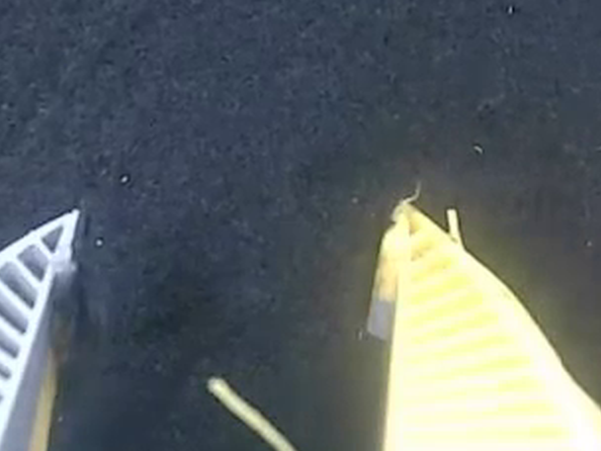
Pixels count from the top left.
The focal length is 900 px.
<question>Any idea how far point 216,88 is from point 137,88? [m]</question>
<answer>0.016 metres</answer>
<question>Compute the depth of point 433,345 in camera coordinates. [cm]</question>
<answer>11.0 centimetres</answer>
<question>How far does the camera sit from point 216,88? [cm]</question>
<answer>17.7 centimetres</answer>
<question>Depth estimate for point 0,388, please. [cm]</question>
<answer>10.0 centimetres</answer>
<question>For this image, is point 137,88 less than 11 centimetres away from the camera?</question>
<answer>no</answer>
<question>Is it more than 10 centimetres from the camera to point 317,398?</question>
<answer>yes</answer>
